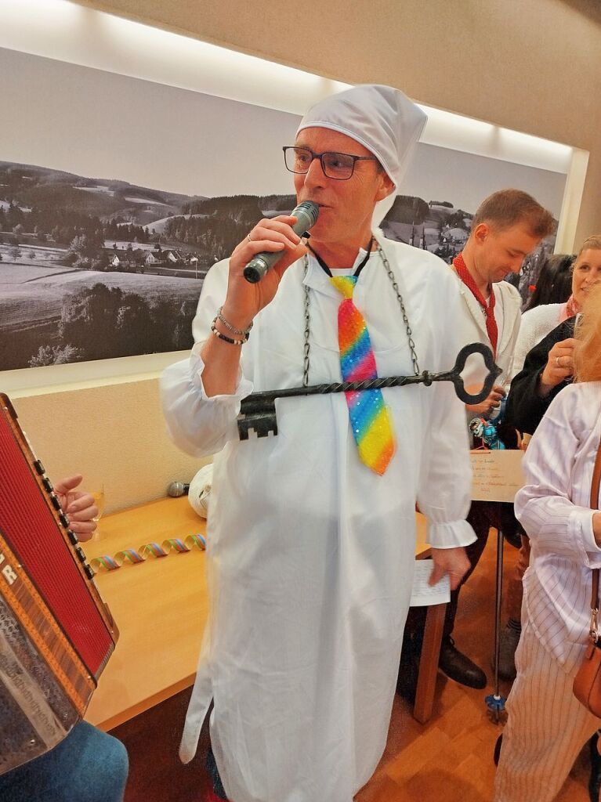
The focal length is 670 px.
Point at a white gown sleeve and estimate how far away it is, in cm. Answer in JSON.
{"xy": [446, 438], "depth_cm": 112.3}
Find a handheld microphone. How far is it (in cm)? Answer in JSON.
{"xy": [270, 258], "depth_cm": 79.4}
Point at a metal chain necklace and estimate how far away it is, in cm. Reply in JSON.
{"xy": [402, 311], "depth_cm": 103.1}
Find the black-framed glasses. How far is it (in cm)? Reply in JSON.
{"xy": [327, 160], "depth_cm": 95.3}
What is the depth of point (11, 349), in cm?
129.1
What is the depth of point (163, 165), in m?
1.430
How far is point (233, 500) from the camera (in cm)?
98.8
